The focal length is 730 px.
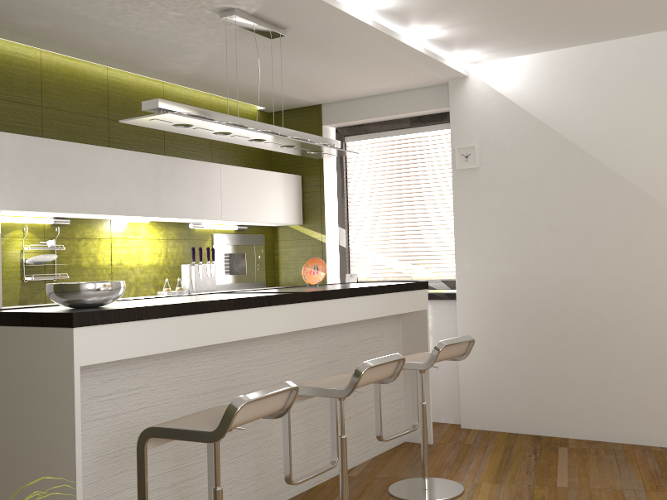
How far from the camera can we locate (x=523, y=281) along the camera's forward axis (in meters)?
5.30

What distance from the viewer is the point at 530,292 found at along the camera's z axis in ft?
17.3

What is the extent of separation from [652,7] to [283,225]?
3482 mm

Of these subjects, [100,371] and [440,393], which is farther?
[440,393]

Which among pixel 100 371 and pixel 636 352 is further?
pixel 636 352

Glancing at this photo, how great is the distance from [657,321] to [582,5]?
211cm

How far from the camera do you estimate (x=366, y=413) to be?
4781 millimetres

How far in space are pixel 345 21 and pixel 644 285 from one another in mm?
2617

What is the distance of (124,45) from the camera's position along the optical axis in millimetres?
4559

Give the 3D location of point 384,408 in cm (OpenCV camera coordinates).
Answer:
(34, 107, 498)

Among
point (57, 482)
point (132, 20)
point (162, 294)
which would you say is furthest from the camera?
point (162, 294)

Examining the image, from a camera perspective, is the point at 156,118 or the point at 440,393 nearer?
the point at 156,118

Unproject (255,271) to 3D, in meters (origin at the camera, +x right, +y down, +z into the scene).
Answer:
(-0.67, 0.18, 6.41)

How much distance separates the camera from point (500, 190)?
539cm

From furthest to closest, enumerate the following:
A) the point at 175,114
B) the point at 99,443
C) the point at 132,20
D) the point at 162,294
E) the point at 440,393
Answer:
the point at 440,393 → the point at 162,294 → the point at 132,20 → the point at 175,114 → the point at 99,443

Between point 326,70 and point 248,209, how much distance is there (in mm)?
1289

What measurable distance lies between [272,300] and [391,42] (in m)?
1.96

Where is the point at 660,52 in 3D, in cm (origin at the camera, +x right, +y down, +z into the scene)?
(217, -131, 478)

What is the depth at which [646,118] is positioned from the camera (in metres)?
4.83

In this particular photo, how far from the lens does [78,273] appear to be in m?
4.89

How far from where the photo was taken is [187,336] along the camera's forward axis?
3.15 m

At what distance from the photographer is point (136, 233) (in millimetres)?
5311

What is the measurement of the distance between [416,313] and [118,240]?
2.15 m
